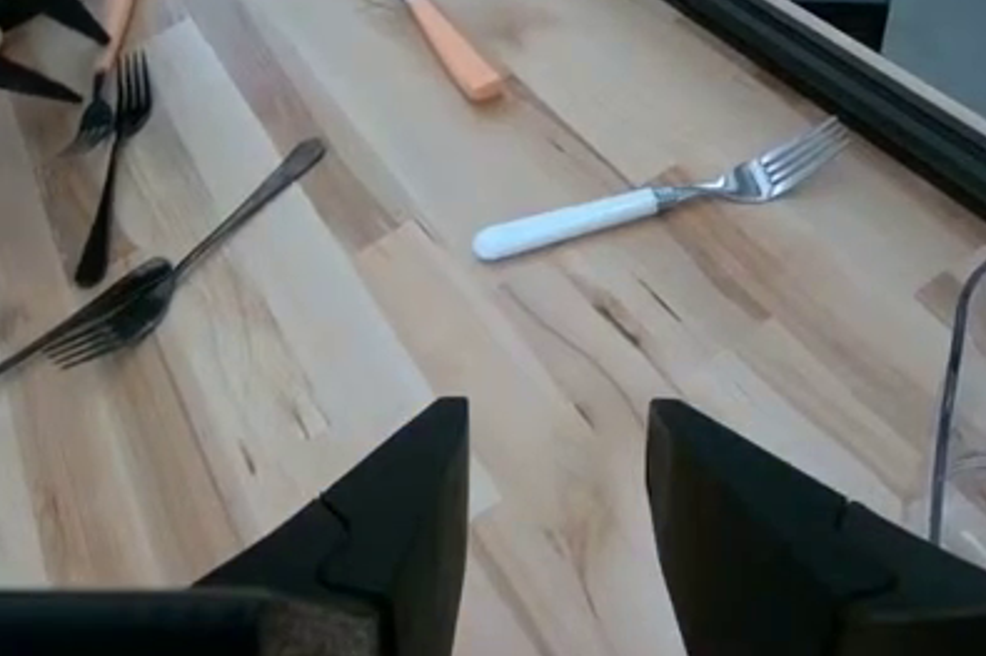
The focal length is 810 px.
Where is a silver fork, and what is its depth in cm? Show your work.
Location: (775, 170)
Edge pixels: (487, 258), (842, 146)
Apparent span = √((842 − 487)² + (258 − 146)²) = 372 px
True span ≈ 17.1 cm
Depth = focal length × true span ÷ apparent span = 810 × 17.1 ÷ 372 = 37.2 cm
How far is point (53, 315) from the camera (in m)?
0.420
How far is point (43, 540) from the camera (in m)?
0.344
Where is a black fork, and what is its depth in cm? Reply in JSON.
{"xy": [136, 101], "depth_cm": 51.1}
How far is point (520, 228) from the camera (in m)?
0.377
